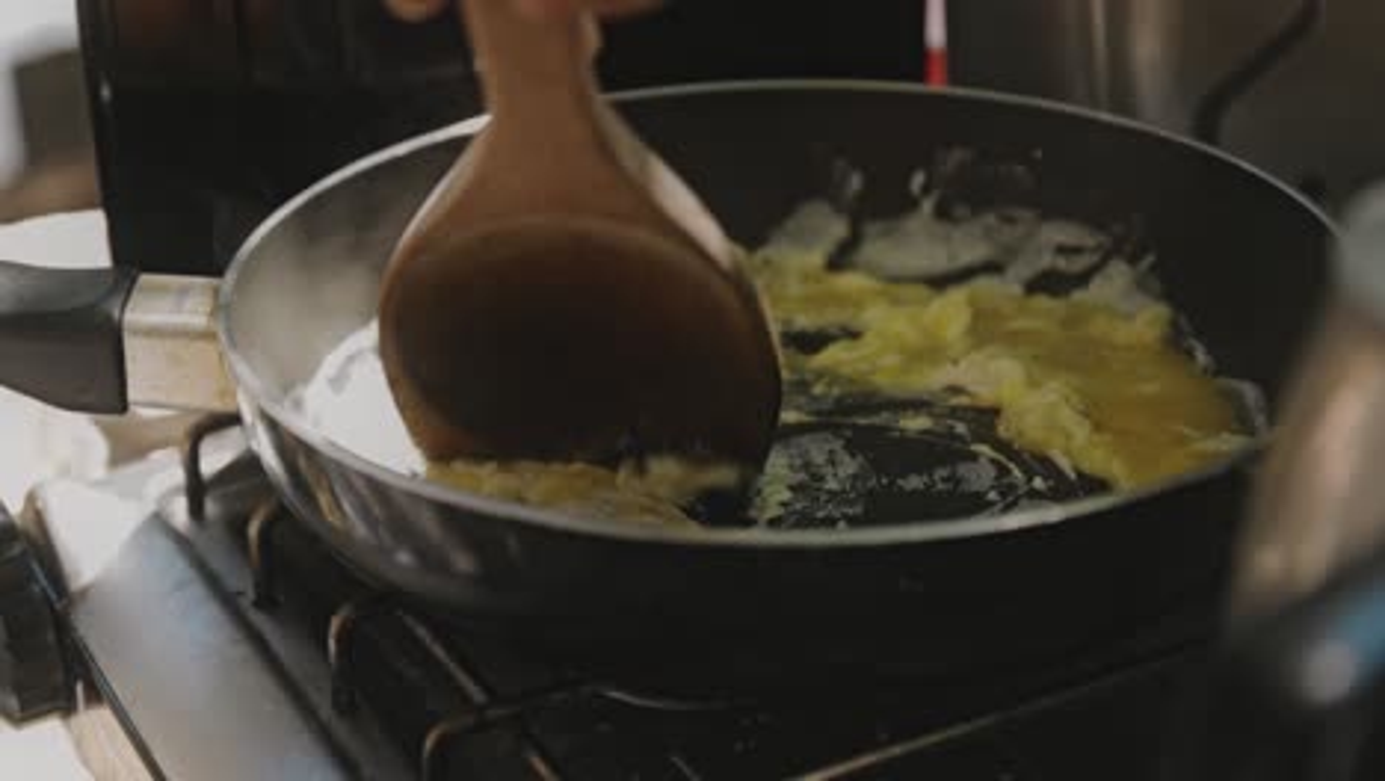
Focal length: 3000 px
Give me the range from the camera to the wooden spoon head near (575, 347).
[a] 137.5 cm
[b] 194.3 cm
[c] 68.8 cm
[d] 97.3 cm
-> [c] 68.8 cm
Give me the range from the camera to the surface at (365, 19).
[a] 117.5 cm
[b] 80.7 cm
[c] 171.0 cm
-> [b] 80.7 cm
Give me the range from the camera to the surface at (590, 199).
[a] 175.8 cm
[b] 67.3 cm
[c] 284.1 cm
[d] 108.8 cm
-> [b] 67.3 cm
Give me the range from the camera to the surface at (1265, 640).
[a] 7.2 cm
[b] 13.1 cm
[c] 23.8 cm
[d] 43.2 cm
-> [d] 43.2 cm
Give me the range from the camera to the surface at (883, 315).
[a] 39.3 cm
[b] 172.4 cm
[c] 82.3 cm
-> [c] 82.3 cm
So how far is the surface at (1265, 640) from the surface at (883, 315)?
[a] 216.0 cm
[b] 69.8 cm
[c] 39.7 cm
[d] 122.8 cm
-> [c] 39.7 cm
